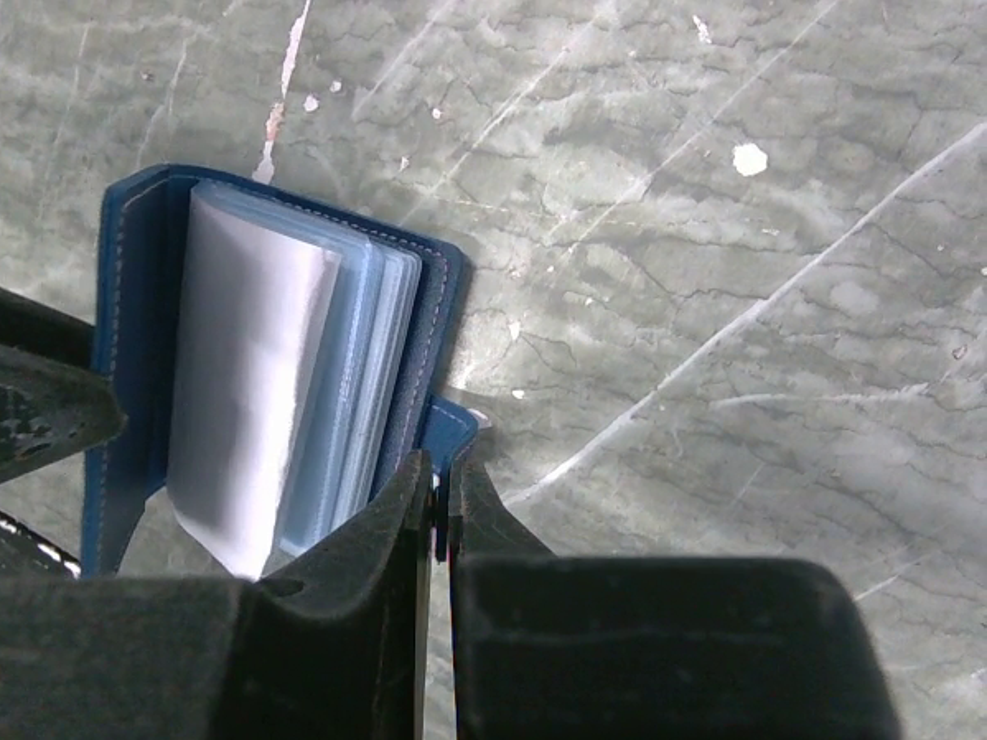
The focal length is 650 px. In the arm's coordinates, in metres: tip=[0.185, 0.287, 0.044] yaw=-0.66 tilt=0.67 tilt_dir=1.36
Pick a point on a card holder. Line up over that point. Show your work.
Card holder: at (396, 269)
Spot straight below the gripper: (501, 415)
Gap right in the picture: about -0.022 m
Gap up in the picture: about 0.041 m
Picture right, in the arm's axes = (cos(yaw), sin(yaw)) = (cos(-0.66), sin(-0.66)) = (0.790, -0.613)
Picture up, in the arm's axes = (-sin(yaw), cos(yaw)) = (0.613, 0.790)
Move = gap right * picture right + gap up * picture up = -0.022 * (0.790, -0.613) + 0.041 * (0.613, 0.790) = (0.008, 0.046) m
Goal = tip + move = (0.185, 0.287) + (0.008, 0.046) = (0.193, 0.333) m
Distance to move = sqrt(0.008^2 + 0.046^2) = 0.047 m
Lined up already (within 0.02 m)? 0.047 >= 0.02, so no
